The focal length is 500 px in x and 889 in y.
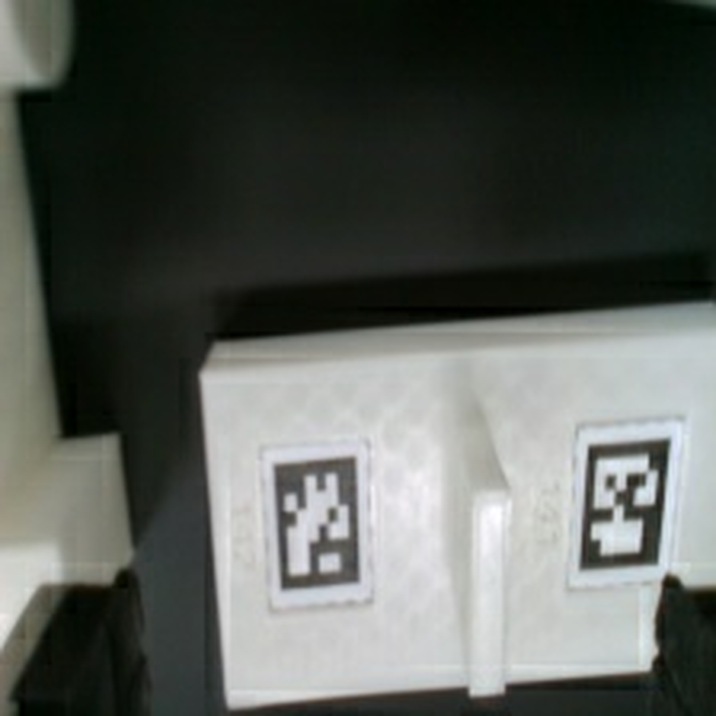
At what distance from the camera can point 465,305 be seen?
12.7cm

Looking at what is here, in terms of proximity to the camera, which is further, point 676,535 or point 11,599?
point 676,535

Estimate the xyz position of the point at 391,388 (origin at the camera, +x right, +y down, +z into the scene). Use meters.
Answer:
(0.007, 0.005, 0.117)

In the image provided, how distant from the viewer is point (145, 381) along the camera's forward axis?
12.9cm

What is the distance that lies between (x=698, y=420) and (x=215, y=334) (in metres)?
0.117

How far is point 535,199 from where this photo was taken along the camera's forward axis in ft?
0.400

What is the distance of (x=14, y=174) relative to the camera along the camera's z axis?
119 millimetres

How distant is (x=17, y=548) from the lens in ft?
0.335

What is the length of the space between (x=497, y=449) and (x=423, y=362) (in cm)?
2.2

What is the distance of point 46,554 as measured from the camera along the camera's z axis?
0.103 meters

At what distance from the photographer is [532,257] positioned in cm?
12.5

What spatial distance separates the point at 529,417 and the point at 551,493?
1.3cm

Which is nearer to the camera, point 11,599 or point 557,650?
point 11,599

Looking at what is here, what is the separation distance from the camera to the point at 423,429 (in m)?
0.119

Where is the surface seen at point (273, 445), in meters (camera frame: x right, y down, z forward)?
(-0.021, 0.012, 0.119)

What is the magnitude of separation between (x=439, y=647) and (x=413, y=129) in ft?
0.240

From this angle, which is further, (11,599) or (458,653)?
(458,653)

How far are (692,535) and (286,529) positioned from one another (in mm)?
100

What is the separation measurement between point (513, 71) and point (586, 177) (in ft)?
0.077

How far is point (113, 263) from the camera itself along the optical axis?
0.123 meters

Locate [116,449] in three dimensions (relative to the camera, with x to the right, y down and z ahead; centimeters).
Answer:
(-6.3, 1.4, 13.0)
